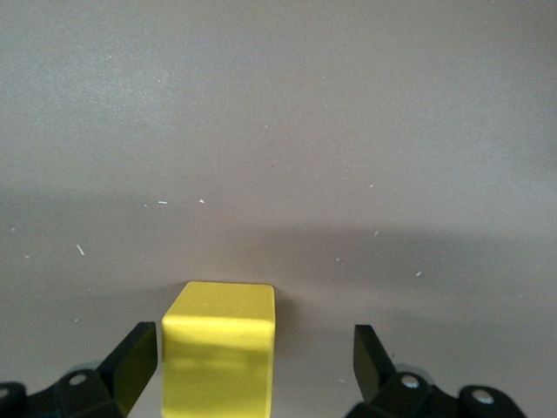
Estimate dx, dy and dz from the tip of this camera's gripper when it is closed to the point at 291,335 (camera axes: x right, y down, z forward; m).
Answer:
(0.017, 0.013, 0.033)

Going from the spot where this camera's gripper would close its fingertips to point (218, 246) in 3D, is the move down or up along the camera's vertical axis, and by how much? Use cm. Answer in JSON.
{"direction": "up", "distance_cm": 4.0}

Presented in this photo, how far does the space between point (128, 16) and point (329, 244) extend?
0.16m

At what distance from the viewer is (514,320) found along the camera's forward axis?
0.20 meters

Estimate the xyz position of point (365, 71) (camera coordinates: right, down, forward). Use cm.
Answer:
(4.5, -7.4, 17.8)

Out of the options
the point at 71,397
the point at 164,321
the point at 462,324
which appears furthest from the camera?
the point at 462,324

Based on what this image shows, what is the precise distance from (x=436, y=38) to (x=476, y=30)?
2.2cm

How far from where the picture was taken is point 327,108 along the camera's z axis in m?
0.18

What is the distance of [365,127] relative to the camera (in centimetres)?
18.2

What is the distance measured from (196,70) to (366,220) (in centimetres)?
12.2

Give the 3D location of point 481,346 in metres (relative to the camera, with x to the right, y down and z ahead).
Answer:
(0.121, 0.082, 0.201)

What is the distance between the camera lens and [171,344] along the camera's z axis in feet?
0.48

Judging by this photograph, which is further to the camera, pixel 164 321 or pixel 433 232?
pixel 433 232

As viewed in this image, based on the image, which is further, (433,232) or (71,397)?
(433,232)

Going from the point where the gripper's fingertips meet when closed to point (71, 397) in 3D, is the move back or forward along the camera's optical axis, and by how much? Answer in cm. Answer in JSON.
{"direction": "back", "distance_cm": 6.5}

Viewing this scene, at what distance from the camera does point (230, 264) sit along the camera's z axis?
0.19 meters

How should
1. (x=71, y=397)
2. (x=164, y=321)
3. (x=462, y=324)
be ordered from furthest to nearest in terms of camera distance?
(x=462, y=324) > (x=164, y=321) > (x=71, y=397)

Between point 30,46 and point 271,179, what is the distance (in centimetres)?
14.2

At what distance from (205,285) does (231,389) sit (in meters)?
0.06

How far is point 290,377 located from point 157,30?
0.21 meters

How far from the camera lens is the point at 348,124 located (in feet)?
0.60

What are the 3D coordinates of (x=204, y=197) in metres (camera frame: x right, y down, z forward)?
(-0.041, -0.007, 0.185)

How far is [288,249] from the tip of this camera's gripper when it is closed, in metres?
0.05

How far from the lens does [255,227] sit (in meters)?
0.19

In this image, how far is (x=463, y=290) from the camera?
0.20m

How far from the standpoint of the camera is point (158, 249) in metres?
0.19

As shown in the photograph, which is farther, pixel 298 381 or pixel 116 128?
pixel 298 381
